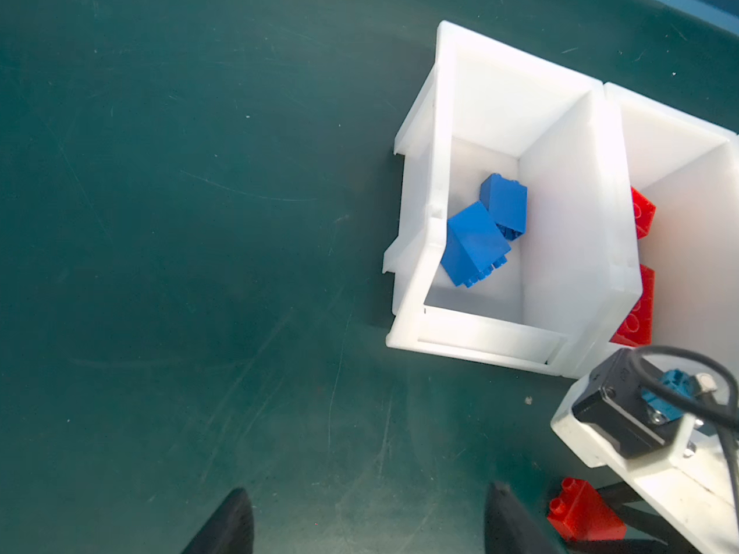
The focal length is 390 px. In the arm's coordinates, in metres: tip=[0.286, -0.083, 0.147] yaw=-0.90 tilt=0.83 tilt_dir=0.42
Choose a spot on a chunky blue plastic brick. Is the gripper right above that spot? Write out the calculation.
Chunky blue plastic brick: at (503, 194)
Spot straight below the gripper: (297, 441)
Offset right in the picture ≈ 0.142 m
Offset up in the picture ≈ 0.156 m
Picture right, in the arm's axes = (cos(yaw), sin(yaw)) = (cos(-0.90), sin(-0.90)) = (0.622, -0.783)
Picture up, in the arm's axes = (-sin(yaw), cos(yaw)) = (0.783, 0.622)
Move = offset right × picture right + offset up × picture up = 0.142 × (0.622, -0.783) + 0.156 × (0.783, 0.622) = (0.210, -0.014) m
New position = tip + move = (0.286, -0.083) + (0.210, -0.014) = (0.496, -0.097) m
Length of the move = √(0.210² + (-0.014)²) = 0.210 m
Lined up (within 0.02 m)? 0.210 ≥ 0.02, so no
